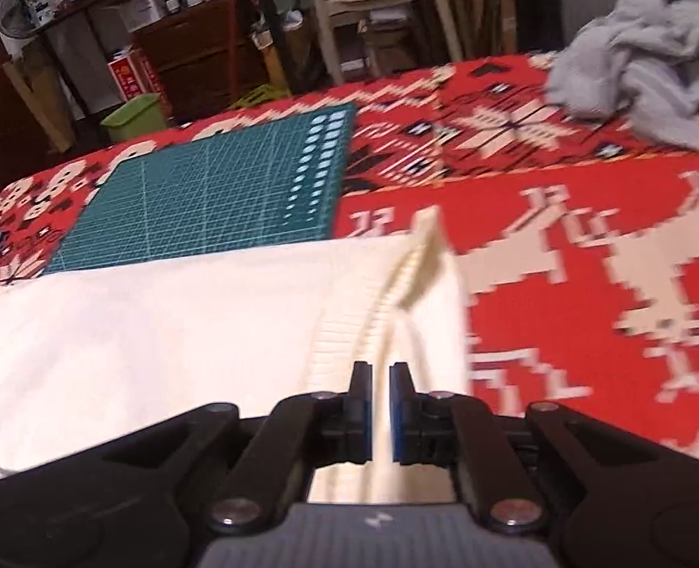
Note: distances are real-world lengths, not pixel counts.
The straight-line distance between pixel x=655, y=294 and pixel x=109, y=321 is 32cm.
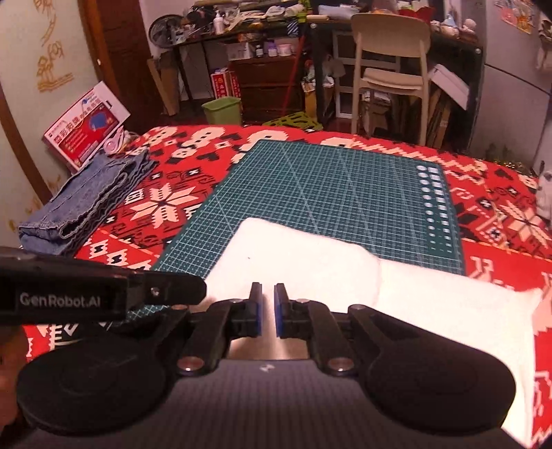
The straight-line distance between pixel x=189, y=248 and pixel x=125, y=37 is 254cm.
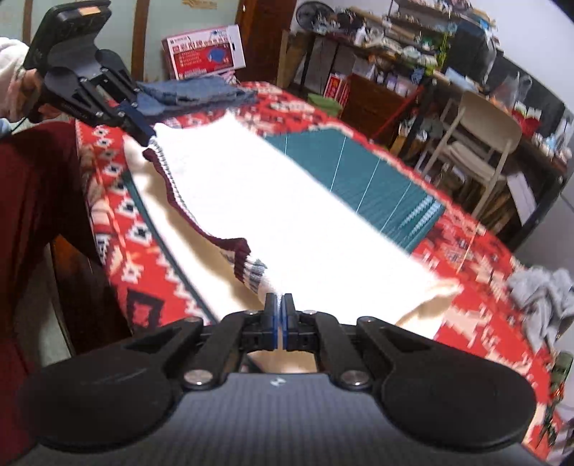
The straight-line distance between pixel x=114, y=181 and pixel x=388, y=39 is 205cm.
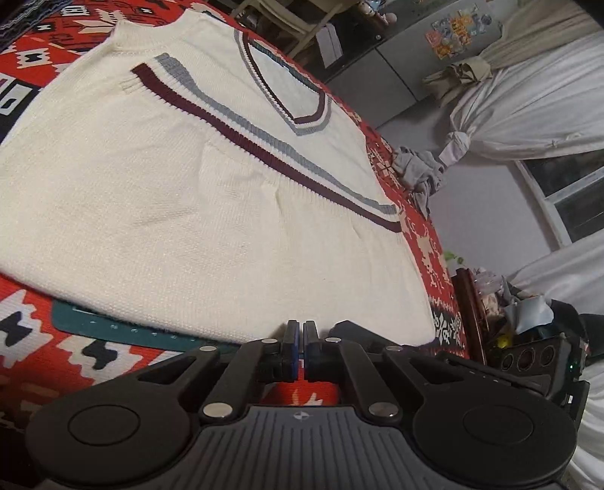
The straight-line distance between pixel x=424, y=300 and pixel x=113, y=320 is 34cm.
